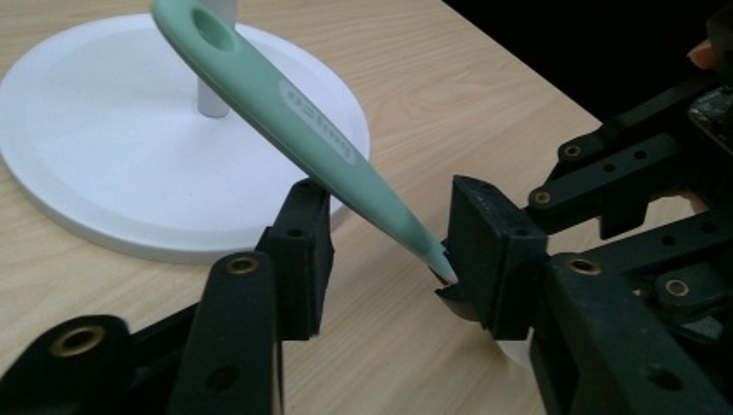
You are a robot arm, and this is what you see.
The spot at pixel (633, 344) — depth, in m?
Close to 0.055 m.
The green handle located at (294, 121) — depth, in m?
Close to 0.085 m.
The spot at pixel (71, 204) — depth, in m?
Close to 0.172 m.
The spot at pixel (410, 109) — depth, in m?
Close to 0.327 m.
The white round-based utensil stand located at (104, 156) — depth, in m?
Close to 0.193 m.
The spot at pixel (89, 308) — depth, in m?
Close to 0.160 m.
